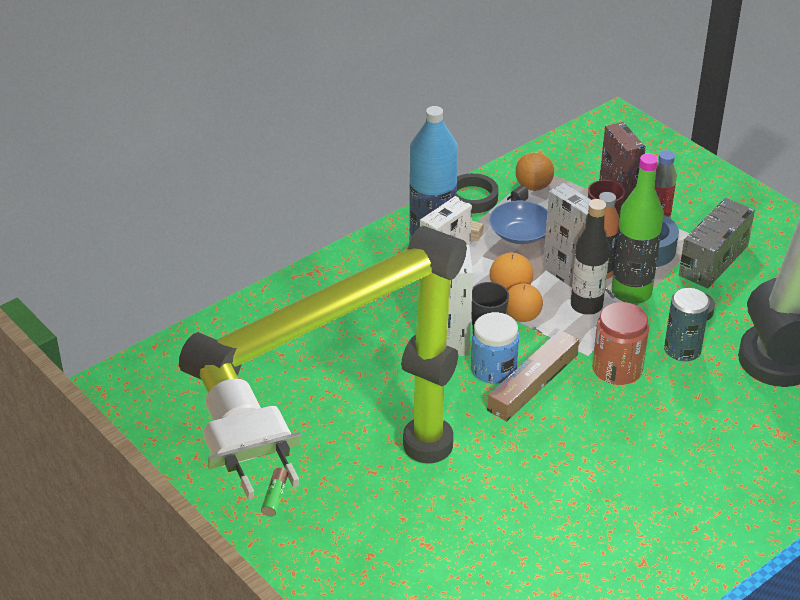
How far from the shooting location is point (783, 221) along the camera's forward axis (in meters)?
3.074

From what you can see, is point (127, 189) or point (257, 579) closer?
point (257, 579)

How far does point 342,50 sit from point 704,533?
10.066 ft

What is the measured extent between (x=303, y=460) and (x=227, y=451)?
0.447 metres

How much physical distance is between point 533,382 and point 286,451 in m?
0.636

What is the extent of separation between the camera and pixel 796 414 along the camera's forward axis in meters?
2.675

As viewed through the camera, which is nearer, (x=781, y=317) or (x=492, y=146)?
(x=781, y=317)

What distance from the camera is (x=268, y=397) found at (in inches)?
106.43

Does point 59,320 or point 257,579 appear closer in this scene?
point 257,579

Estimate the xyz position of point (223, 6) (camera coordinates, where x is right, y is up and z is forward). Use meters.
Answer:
(-0.610, 1.015, 5.431)

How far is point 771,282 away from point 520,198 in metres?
0.578

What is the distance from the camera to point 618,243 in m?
2.832

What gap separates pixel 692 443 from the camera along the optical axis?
262.4cm

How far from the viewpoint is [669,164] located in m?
2.980

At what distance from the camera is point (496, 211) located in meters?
3.049

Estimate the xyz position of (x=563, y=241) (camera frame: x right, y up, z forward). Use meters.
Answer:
(0.299, 0.107, 2.877)

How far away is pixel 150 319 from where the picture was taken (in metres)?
4.211
